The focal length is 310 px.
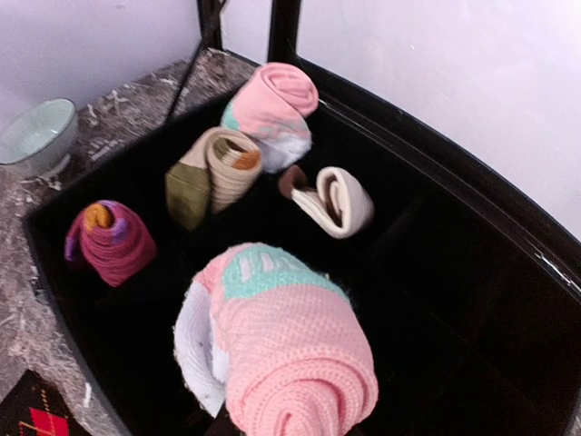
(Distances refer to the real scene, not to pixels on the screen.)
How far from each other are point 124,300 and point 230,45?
48.0 cm

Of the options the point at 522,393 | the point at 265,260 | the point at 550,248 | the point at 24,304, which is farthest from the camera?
the point at 24,304

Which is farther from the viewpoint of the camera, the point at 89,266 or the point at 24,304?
the point at 24,304

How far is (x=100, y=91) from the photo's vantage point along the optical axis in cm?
41.5

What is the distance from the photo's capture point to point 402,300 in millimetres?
169

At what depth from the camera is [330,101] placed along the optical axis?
0.776 ft

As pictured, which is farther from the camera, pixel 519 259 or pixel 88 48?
pixel 88 48

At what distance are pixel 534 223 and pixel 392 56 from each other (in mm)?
157

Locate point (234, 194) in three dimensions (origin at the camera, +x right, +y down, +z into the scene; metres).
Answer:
(-0.032, -0.016, 0.207)

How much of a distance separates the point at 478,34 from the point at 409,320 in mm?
181

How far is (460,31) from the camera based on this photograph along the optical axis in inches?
5.98

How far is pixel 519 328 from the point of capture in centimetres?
18.4

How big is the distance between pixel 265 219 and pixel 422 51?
162 mm

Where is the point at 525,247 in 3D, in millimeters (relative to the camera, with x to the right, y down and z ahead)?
(164, 20, 165)

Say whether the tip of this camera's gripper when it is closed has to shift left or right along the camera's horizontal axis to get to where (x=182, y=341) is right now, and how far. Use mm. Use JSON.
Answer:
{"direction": "left", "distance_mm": 37}

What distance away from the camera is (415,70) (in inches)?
7.63

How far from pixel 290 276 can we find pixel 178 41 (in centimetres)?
53.4

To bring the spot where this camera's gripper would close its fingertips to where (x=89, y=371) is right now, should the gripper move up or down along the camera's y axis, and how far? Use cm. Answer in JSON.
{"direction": "down", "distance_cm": 2.2}

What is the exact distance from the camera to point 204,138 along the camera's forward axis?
19.5 cm

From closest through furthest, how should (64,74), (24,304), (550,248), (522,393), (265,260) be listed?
(265,260) → (522,393) → (550,248) → (24,304) → (64,74)

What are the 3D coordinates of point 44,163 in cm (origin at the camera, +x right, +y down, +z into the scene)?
(-24.7, -5.7, 25.5)

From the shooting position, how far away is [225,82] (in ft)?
1.311

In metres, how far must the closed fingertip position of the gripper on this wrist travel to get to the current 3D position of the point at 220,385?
0.021

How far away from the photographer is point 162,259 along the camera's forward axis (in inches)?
6.99

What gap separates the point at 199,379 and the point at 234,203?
131mm

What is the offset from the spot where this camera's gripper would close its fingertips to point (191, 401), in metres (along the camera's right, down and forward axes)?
(-0.049, 0.045, 0.047)

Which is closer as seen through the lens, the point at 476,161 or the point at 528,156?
the point at 528,156
